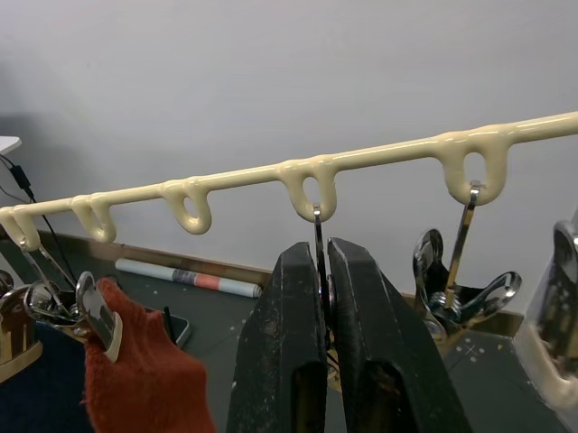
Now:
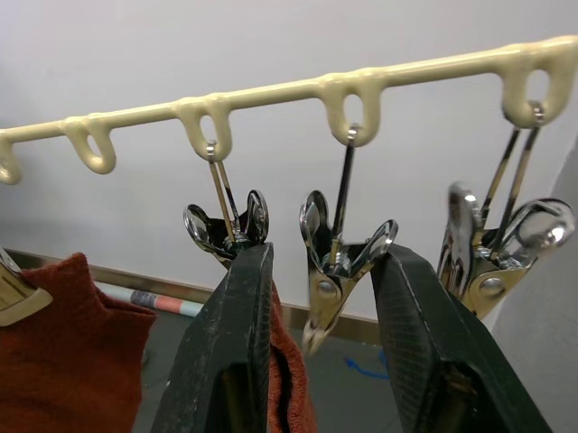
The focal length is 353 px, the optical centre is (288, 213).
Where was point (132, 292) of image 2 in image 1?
[173, 271]
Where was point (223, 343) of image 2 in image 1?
on the gripper
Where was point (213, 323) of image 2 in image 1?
on the gripper
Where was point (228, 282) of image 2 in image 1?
on the gripper
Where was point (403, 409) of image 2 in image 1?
on the gripper
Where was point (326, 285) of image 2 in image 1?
on the gripper
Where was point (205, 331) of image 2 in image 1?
on the gripper
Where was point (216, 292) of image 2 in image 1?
on the gripper
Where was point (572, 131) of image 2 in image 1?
out of view
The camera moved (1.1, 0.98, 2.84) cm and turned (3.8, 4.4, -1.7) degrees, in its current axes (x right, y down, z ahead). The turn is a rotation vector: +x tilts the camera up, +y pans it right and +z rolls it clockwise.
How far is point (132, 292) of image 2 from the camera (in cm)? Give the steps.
In image 1: (173, 271)
Lens distortion: small
With the camera's turn undone = (173, 271) rotated by (-3.8, -4.4, 1.7) degrees = (138, 293)
Disparity in x = 138 - 132 = 6 px, too small to triangulate
Depth ≈ 117.5 cm
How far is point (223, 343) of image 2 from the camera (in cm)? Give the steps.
In image 1: it moves with the camera, so can't triangulate
Depth ≈ 6.2 cm
